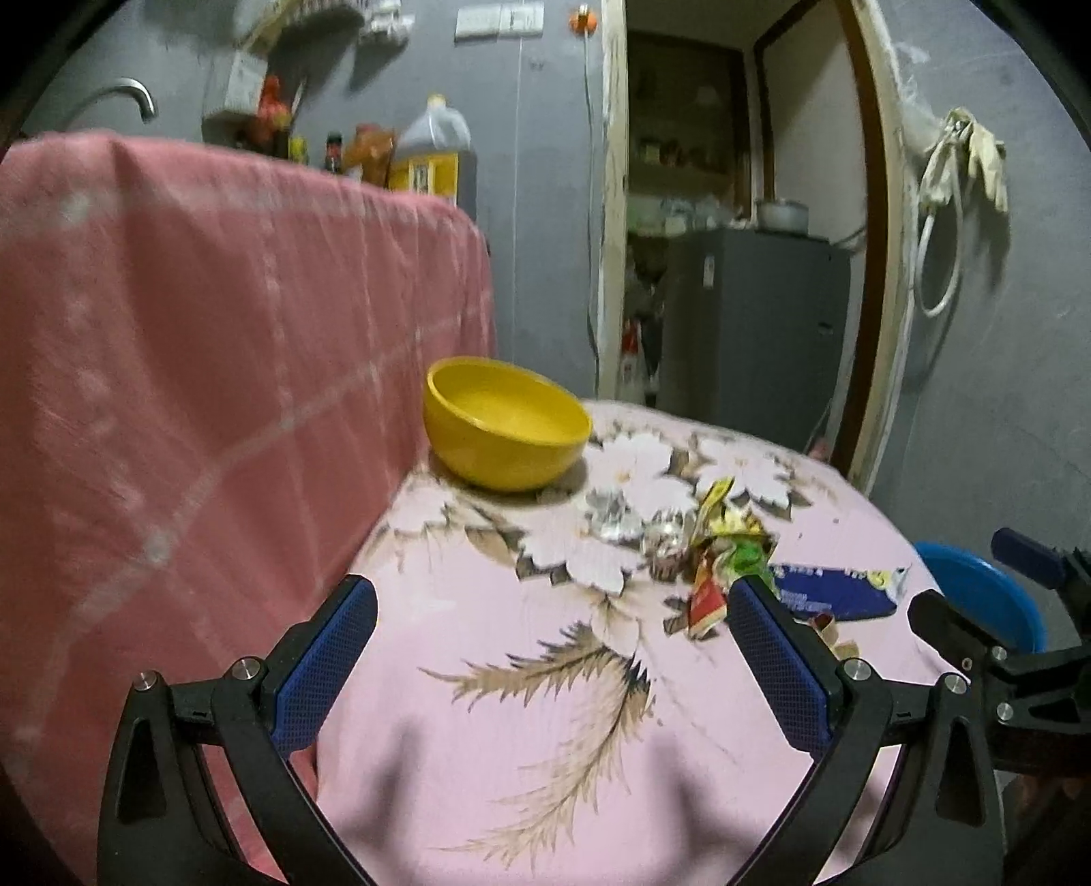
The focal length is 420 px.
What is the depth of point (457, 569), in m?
0.23
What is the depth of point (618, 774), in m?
0.14
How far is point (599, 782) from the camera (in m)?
0.14
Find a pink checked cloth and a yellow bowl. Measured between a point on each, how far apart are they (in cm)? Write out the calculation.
Pink checked cloth: at (225, 330), depth ≈ 12.0 cm
Yellow bowl: at (475, 438), depth ≈ 27.7 cm
Difference across the image ≈ 8.4 cm
Depth difference = 27.7 − 12.0 = 15.7 cm
Total distance = √(difference across the image² + depth difference²) = √(8.4² + 15.7²) = 17.8 cm
